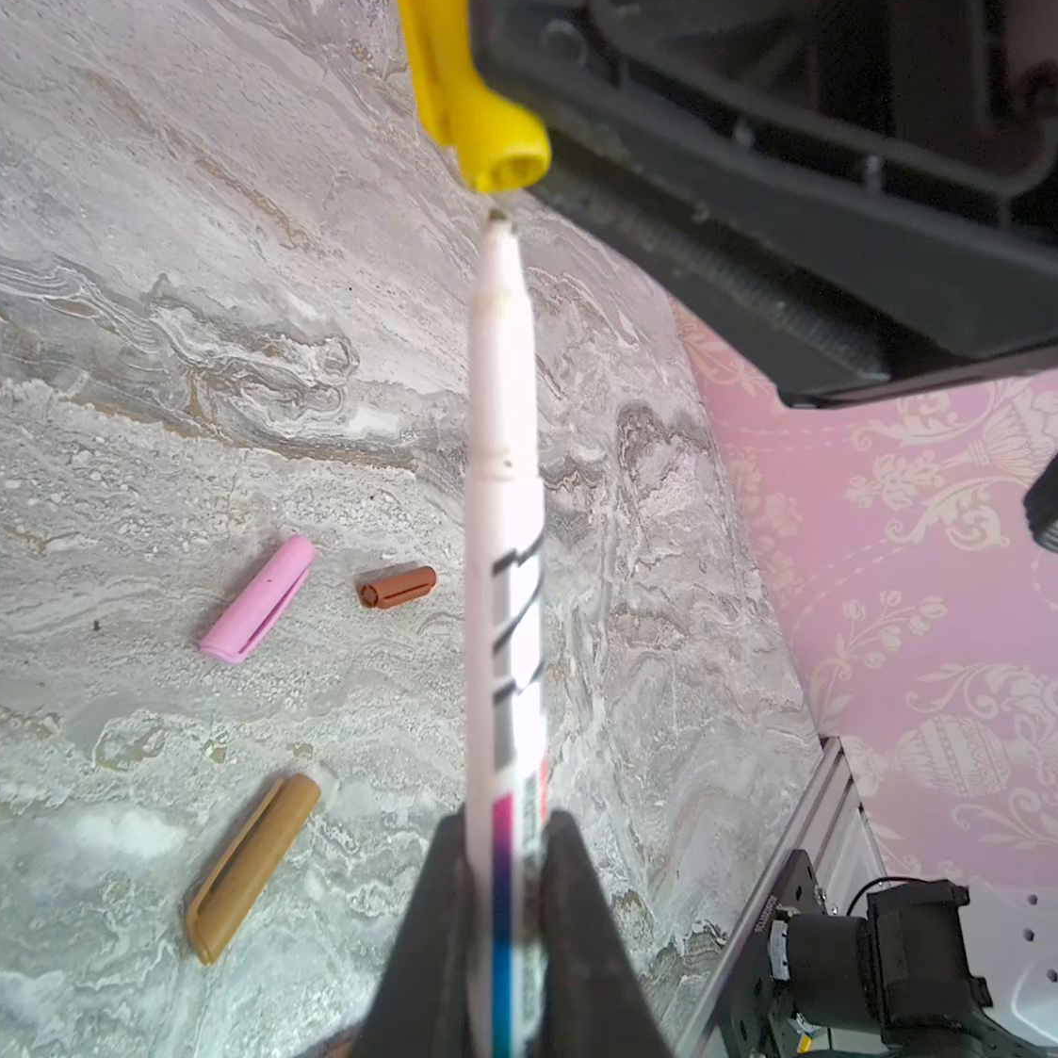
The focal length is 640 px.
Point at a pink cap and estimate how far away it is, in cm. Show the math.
Position in the image: (251, 616)
Edges: (217, 657), (309, 542)
Apparent span = √((309 − 217)² + (657 − 542)²) = 147 px
True span ≈ 5.5 cm
Distance from the camera = focal length × true span ÷ apparent span = 640 × 5.5 ÷ 147 = 23.9 cm
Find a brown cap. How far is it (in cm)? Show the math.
Position in the image: (396, 589)
Edges: (361, 600), (435, 579)
Apparent span = √((435 − 361)² + (600 − 579)²) = 77 px
True span ≈ 3.8 cm
Distance from the camera = focal length × true span ÷ apparent span = 640 × 3.8 ÷ 77 = 31.6 cm
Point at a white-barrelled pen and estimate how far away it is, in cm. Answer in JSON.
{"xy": [509, 805], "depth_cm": 7.7}
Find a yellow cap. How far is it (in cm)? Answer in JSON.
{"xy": [496, 137], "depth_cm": 7.4}
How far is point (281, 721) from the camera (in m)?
0.250
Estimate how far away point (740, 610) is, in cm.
63.2
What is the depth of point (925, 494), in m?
0.669
